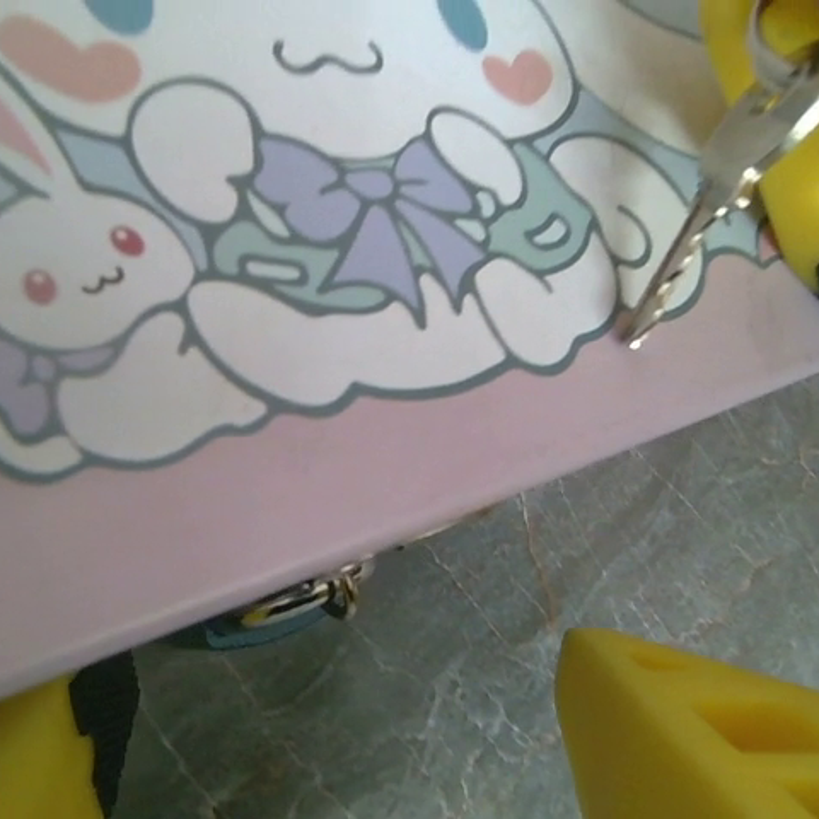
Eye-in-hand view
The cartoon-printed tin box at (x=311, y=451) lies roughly 4.5 cm from the fingertips.
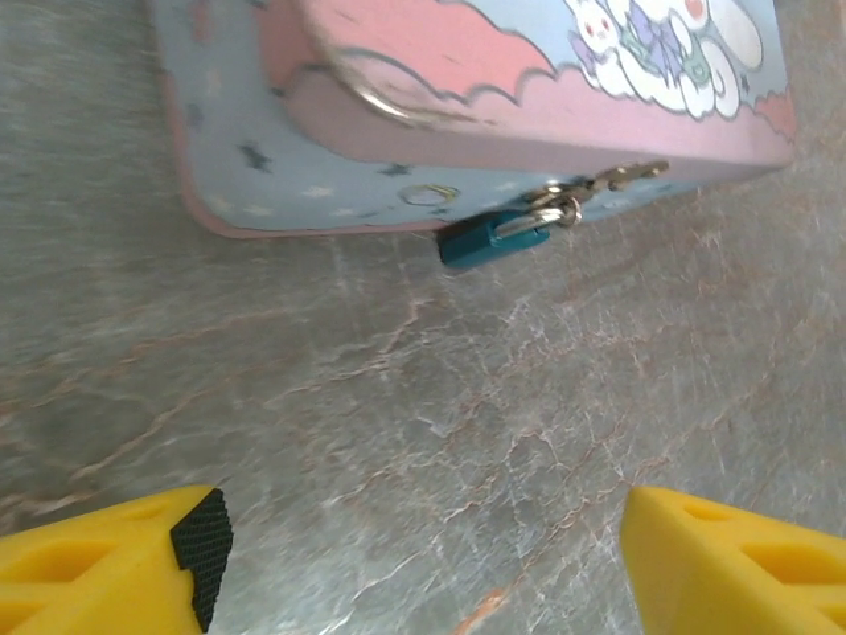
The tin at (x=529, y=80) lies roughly 7.6 cm from the fingertips.
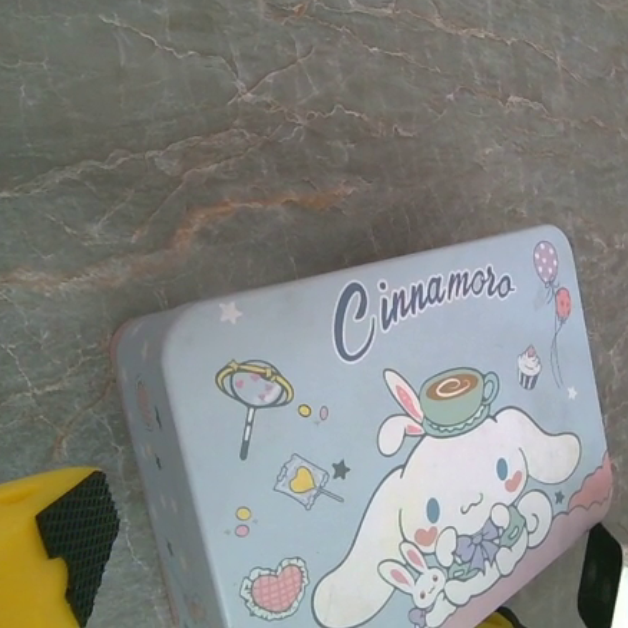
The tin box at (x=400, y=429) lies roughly 8.5 cm from the fingertips.
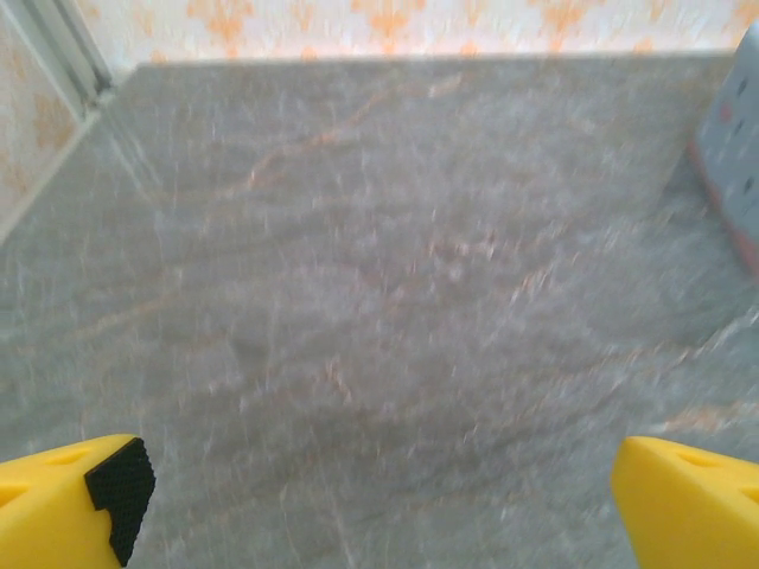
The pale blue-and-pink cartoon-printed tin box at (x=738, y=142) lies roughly 27.1 cm from the fingertips.
